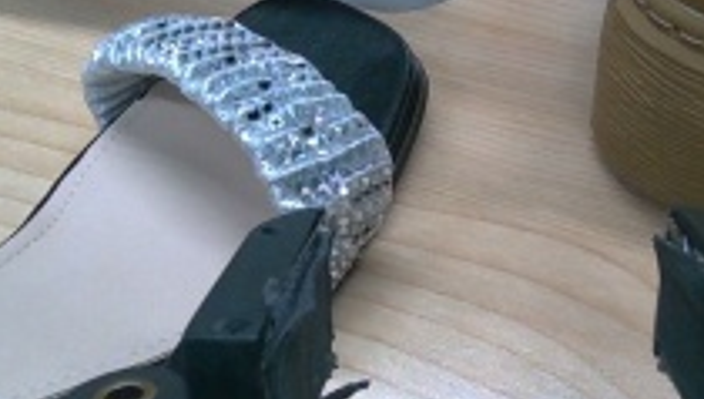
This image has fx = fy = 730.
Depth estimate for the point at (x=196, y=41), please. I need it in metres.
approx. 0.171 metres
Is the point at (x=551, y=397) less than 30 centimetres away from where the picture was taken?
yep
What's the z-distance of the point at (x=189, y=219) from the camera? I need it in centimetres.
approx. 18.1 centimetres
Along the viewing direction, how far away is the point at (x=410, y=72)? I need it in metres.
approx. 0.199 metres
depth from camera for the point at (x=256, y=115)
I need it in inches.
approx. 5.9 inches
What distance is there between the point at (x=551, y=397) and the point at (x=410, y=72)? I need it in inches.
approx. 3.7 inches
